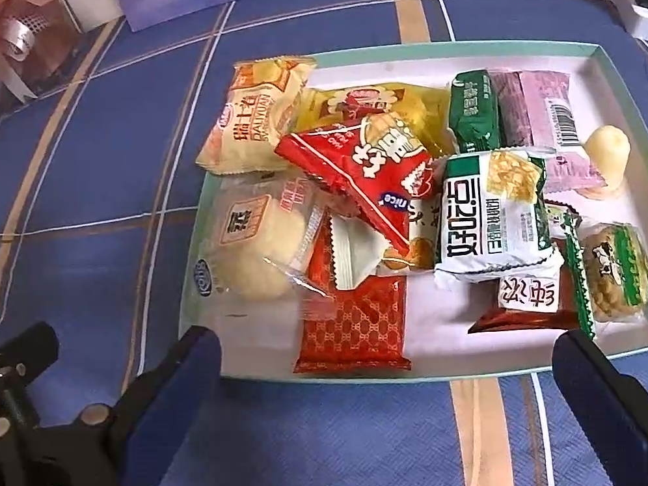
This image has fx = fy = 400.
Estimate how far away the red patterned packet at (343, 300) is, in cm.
21.4
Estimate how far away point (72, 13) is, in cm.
41.6
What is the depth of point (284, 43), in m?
0.353
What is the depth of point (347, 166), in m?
0.171
